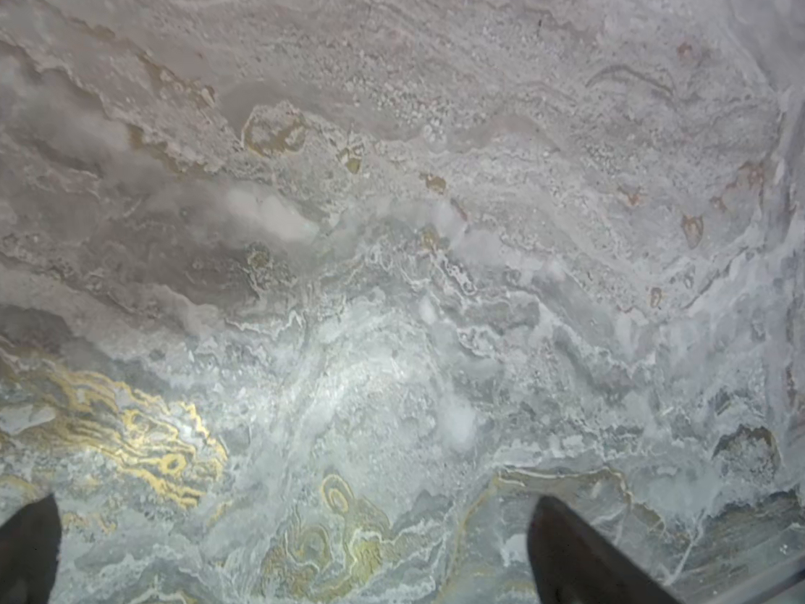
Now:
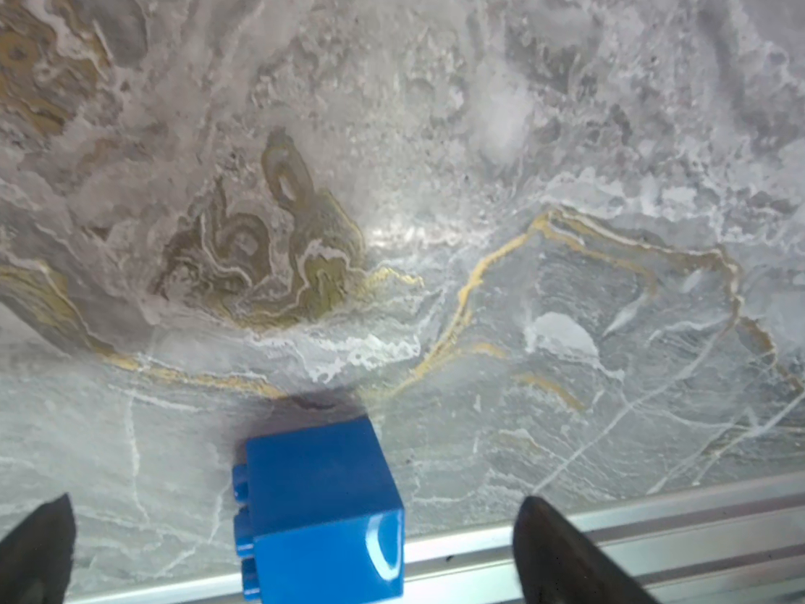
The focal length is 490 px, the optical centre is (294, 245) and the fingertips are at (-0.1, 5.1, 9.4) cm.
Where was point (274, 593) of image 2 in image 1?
out of view
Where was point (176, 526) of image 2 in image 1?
out of view
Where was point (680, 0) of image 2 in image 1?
[542, 339]
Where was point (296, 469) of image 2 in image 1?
out of view
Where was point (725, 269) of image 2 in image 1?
[614, 476]
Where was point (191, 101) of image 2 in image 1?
[276, 465]
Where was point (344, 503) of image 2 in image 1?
out of view
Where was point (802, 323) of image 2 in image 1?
[672, 497]
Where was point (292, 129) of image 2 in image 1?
[337, 465]
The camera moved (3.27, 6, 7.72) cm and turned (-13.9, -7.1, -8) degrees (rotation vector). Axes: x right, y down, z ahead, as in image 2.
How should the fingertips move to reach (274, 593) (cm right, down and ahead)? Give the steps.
Match in image 1: out of view, so can't triangulate
Depth by eye ≈ 12.6 cm
Right of the camera ≈ -0.5 cm
Down from the camera ≈ 8.4 cm
Offset = (right, down, depth) - fingertips = (-0.5, 8.4, 12.6) - (-0.1, 5.1, 9.4) = (-0.4, 3.3, 3.2) cm
Between the fingers? no
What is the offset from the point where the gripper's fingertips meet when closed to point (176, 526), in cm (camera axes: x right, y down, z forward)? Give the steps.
Match in image 1: out of view, so can't triangulate
Depth by eye ≈ 15.6 cm
Right of the camera ≈ -3.7 cm
Down from the camera ≈ 8.4 cm
Offset = (right, down, depth) - fingertips = (-3.7, 8.4, 15.6) - (-0.1, 5.1, 9.4) = (-3.6, 3.3, 6.2) cm
Between the fingers? no
